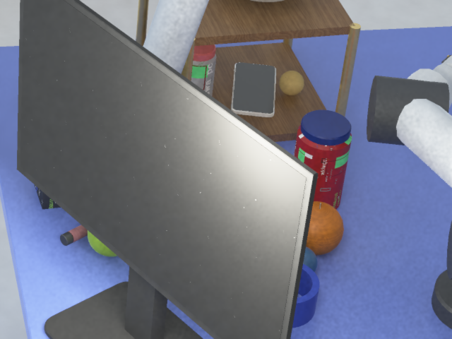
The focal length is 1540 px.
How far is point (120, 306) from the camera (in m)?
2.198
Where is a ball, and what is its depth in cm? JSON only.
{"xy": [292, 82], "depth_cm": 262.9}
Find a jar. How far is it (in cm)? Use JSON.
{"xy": [325, 152], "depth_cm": 234.1}
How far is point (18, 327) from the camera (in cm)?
332.3
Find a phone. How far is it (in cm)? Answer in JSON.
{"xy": [253, 90], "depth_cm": 264.5}
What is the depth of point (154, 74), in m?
1.868
